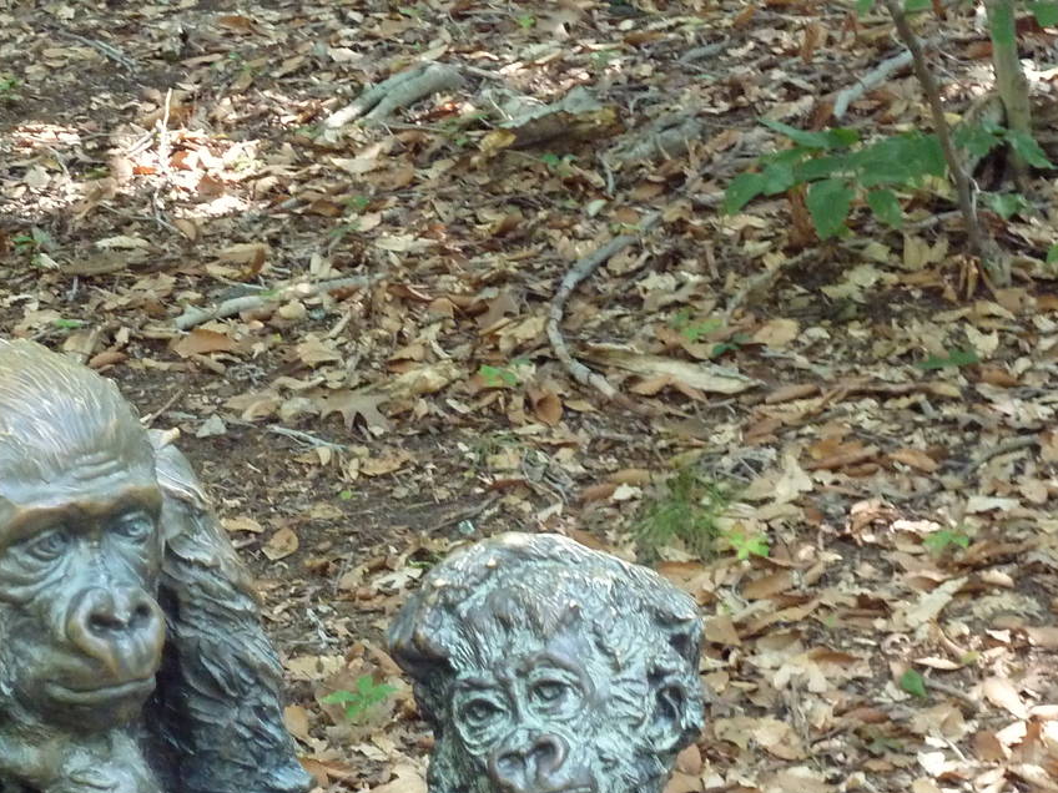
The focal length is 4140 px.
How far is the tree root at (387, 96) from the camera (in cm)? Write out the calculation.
Edge pixels: (325, 129), (459, 67)
Physical size ≈ 31.7 cm
Apparent size = √((459 − 325)² + (129 − 67)²) = 148 px
Distance = focal length × physical size / apparent size = 4140 × 31.7 / 148 = 886.7 cm
